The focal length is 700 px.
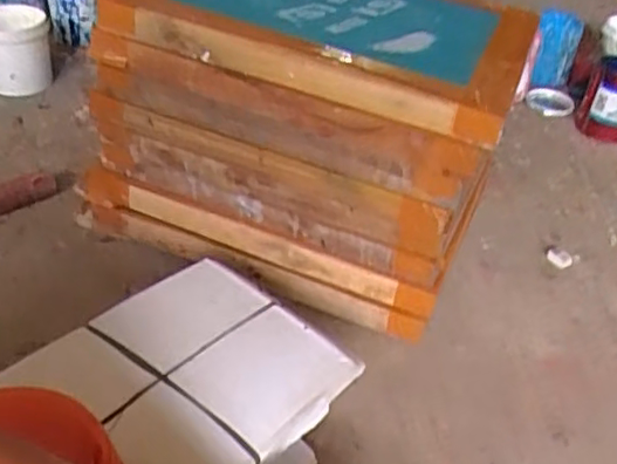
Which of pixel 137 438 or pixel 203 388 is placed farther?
pixel 203 388

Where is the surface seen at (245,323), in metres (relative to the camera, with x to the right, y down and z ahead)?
(-0.060, 0.088, 0.677)

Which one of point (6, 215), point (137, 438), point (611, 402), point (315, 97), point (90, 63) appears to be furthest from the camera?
point (90, 63)

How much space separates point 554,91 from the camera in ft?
4.371

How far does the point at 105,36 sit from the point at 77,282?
29.9 cm

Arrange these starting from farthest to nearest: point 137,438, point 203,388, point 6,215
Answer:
point 6,215, point 203,388, point 137,438

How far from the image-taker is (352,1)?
0.839 metres

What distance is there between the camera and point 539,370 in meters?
0.826

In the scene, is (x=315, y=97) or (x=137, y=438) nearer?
(x=137, y=438)

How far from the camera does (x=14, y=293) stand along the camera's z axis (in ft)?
2.825

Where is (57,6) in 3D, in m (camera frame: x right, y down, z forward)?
(-0.454, -0.410, 1.284)

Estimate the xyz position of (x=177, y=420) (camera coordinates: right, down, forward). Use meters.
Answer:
(-0.106, 0.153, 0.578)

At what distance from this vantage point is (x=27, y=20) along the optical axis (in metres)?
1.134

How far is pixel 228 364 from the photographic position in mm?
642

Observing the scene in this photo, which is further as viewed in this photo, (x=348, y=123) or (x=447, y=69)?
(x=447, y=69)

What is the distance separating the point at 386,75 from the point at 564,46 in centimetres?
74.5

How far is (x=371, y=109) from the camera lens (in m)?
0.700

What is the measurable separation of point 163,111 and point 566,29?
79.5 cm

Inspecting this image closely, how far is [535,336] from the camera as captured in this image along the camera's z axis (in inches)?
34.08

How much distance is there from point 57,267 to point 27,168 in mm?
229

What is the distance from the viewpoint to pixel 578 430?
76.4cm

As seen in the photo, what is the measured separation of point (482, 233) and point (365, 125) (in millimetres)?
360

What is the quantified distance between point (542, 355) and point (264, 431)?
15.90 inches
